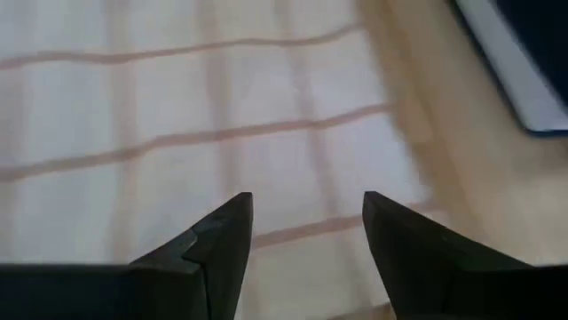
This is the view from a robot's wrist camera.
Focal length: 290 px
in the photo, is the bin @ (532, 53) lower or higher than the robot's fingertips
Higher.
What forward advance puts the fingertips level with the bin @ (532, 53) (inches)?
Roughly 5.1 in.
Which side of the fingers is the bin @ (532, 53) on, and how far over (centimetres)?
Right: 17.3 cm.
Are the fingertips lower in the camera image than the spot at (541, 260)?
No.
